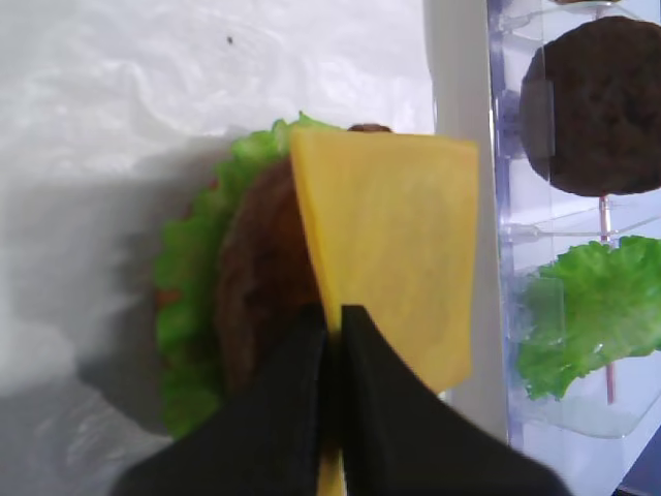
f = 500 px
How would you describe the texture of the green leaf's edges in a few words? Ruffled and frilly
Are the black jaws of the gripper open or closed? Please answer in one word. Closed
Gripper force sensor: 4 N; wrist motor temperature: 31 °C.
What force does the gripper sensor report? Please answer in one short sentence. The gripper force sensor reports 4 N.
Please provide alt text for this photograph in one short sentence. A robotic gripper holds a yellow slice above a partly assembled burger beside clear containers of ingredients.
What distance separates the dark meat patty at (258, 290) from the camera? From the lens, the dark meat patty at (258, 290) is about 0.117 meters away.
